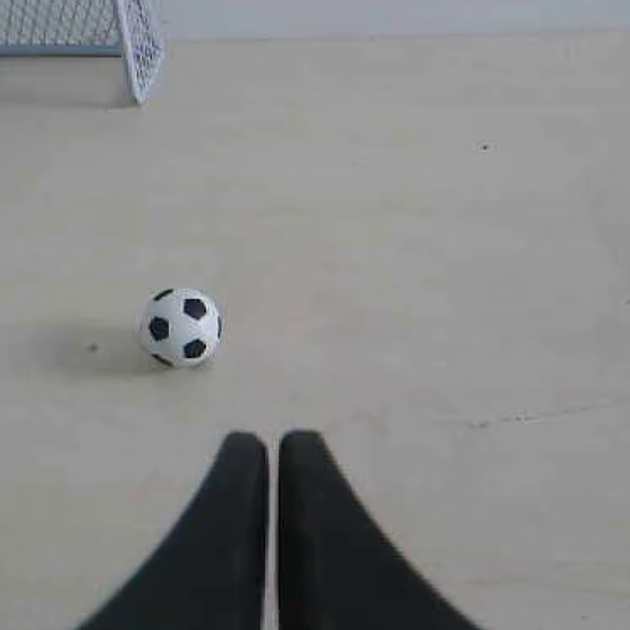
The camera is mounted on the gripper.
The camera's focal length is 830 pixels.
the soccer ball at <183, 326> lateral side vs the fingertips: Left.
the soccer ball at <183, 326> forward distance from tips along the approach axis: 22 cm.
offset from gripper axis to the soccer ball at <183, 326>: Left: 4 cm and down: 8 cm.
